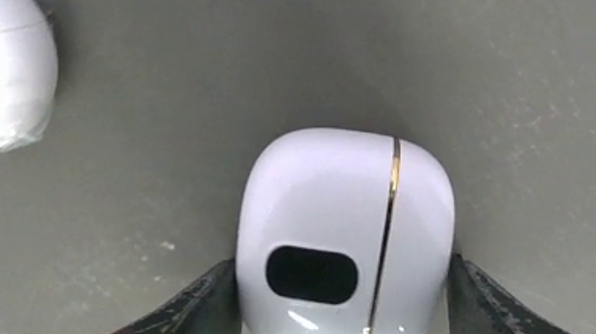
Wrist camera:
Distance from the claw tips to the white charging case near (349, 213) is estimated at 3 cm.
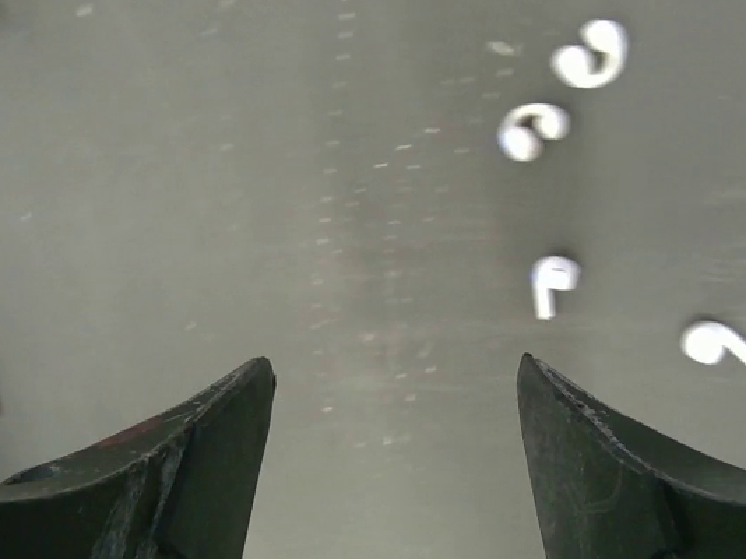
Distance from the claw tips to the white earbud near (602, 37) is estimated at 17 cm.
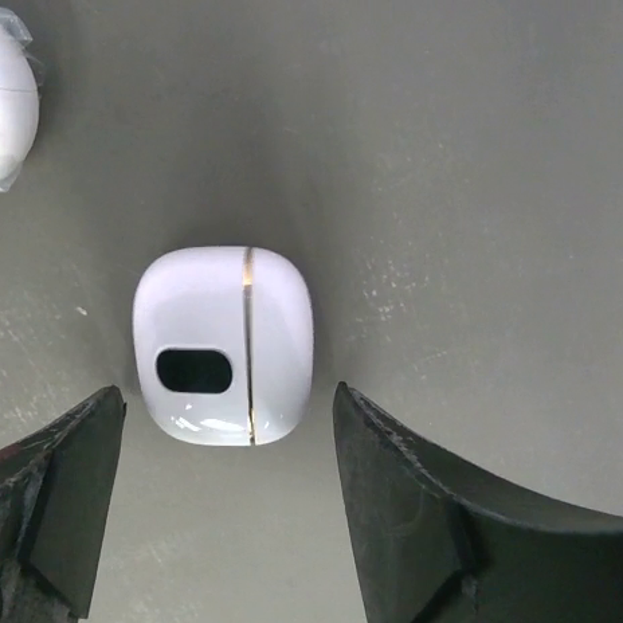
Distance from the claw tips to the white charging case near (222, 312) is estimated at 4 cm.
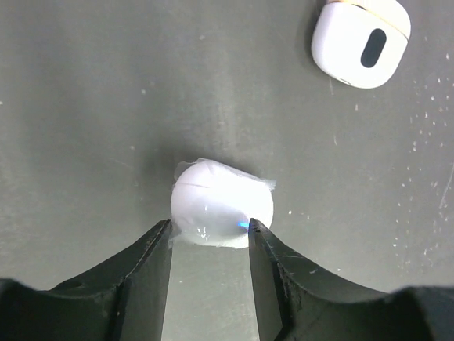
Distance from the claw tips to the white pebble-like charging case near (361, 37) is estimated at 12 cm.
